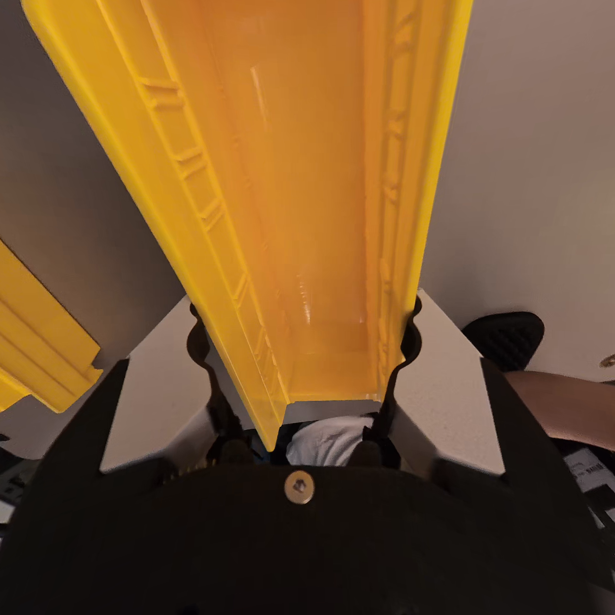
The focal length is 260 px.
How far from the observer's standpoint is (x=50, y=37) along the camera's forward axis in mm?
66

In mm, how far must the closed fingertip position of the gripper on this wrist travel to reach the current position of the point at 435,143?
90

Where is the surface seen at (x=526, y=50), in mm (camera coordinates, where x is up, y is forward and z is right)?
(210, 211, 179)

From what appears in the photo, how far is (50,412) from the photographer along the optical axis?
1.444 ft

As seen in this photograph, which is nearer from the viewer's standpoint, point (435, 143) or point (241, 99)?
point (435, 143)

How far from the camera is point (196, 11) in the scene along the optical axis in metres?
0.129

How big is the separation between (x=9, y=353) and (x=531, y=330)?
63.0cm

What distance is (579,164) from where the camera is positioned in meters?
0.264

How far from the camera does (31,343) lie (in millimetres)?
272

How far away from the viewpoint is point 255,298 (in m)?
0.176

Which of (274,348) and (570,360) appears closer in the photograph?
(274,348)

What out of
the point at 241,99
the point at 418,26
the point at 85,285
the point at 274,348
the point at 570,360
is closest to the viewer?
the point at 418,26

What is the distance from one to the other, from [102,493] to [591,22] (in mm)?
403

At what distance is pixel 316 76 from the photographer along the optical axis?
150 millimetres

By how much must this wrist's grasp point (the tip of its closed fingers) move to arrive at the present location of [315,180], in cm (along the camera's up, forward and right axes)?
(7.6, 3.0, 0.6)

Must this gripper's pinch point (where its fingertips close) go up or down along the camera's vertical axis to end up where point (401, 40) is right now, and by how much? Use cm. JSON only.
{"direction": "up", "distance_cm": 8.1}

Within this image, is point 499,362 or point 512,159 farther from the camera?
point 499,362

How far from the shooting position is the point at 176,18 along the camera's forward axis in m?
0.113

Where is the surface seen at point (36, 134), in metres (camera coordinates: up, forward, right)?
(0.149, 0.221, -0.232)

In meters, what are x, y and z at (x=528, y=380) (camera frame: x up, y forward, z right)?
(-0.091, 0.322, 0.277)

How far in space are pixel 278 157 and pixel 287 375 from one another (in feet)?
0.591

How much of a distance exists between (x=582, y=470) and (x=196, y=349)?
88.1 centimetres

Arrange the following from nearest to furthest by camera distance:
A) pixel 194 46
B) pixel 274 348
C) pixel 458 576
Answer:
pixel 458 576, pixel 194 46, pixel 274 348

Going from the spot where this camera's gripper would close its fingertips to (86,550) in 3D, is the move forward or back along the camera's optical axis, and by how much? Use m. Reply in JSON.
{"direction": "back", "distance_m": 0.107}

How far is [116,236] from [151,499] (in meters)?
0.308

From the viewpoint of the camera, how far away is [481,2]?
19.3 cm

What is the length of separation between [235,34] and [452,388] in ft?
0.666
